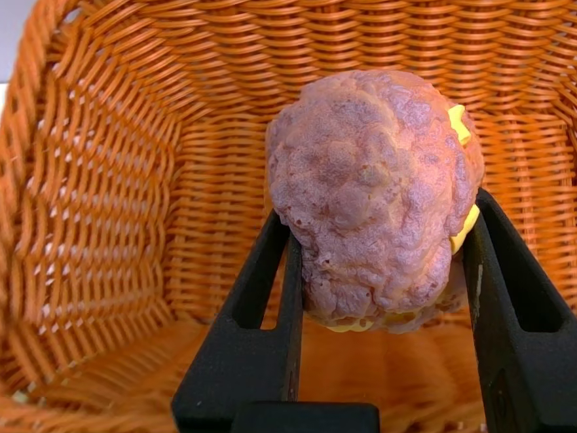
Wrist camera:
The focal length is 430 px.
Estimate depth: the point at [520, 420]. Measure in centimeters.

7.2 cm

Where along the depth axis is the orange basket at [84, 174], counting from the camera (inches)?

8.0 in

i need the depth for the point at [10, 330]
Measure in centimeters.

16.5 cm

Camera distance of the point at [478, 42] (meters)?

0.200 m

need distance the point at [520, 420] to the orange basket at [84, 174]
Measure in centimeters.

19.3 cm

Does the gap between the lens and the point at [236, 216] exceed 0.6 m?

no

